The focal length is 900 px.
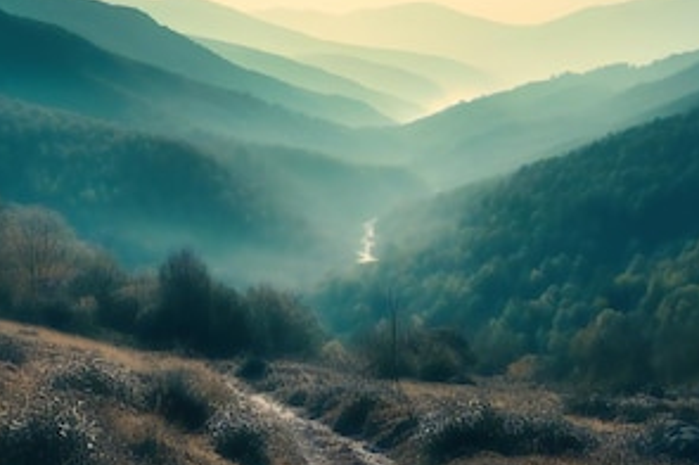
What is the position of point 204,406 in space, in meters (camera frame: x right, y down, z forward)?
(-4.59, 5.49, 28.29)

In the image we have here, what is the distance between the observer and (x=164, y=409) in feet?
89.6

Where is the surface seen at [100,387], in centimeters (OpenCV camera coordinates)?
(-741, 461, 2639)

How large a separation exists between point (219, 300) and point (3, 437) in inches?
2047

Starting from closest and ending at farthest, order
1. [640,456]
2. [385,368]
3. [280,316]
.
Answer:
[640,456]
[385,368]
[280,316]

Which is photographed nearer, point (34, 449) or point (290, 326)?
point (34, 449)

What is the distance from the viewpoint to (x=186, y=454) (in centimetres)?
2190

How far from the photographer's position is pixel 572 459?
88.5 ft

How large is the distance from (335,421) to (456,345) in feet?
139

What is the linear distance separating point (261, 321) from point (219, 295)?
4.81 meters

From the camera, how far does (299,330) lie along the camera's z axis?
3005 inches

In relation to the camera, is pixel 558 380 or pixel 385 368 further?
pixel 558 380

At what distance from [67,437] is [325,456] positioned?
13005 mm

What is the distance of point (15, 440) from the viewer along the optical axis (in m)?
17.8

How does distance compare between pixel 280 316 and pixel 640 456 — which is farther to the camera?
pixel 280 316

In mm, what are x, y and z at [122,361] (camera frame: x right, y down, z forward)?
(-10225, 5795, 39849)

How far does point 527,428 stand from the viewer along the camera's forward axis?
94.9 feet

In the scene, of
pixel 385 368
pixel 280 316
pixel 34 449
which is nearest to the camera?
pixel 34 449

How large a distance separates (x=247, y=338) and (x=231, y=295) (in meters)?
3.64

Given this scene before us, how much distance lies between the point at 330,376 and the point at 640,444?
26481 mm

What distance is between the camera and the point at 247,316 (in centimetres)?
7114

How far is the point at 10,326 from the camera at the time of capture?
1830 inches

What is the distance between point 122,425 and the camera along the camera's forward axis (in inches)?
869
